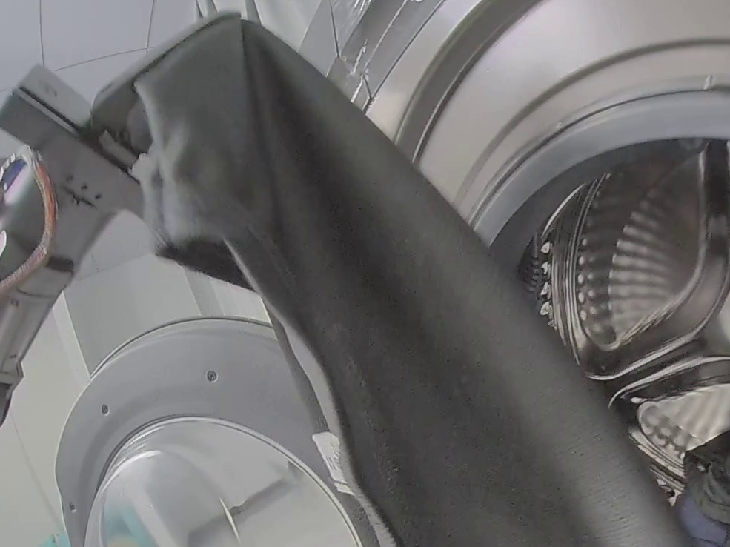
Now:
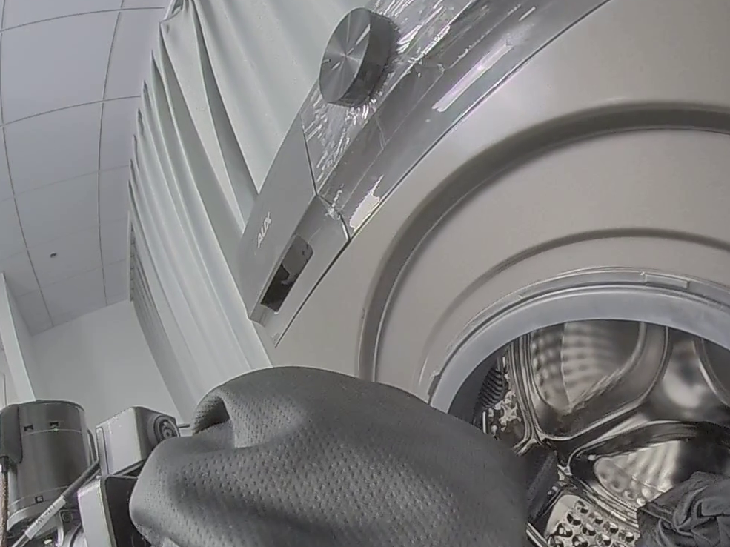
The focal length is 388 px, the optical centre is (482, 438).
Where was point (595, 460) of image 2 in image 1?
[639, 404]
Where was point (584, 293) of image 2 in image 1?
[641, 109]
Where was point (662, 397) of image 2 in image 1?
[717, 334]
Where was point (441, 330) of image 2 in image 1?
[468, 190]
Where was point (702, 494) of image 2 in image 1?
out of view
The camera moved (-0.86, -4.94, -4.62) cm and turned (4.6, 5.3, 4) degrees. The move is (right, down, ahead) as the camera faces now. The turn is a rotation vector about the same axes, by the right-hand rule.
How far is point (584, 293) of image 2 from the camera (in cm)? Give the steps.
In image 1: (641, 109)
Lens distortion: too large to triangulate
Depth by eye ≈ 17.3 cm
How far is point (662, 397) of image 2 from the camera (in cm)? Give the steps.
In image 1: (717, 334)
Lens distortion: too large to triangulate
Depth by eye ≈ 44.5 cm
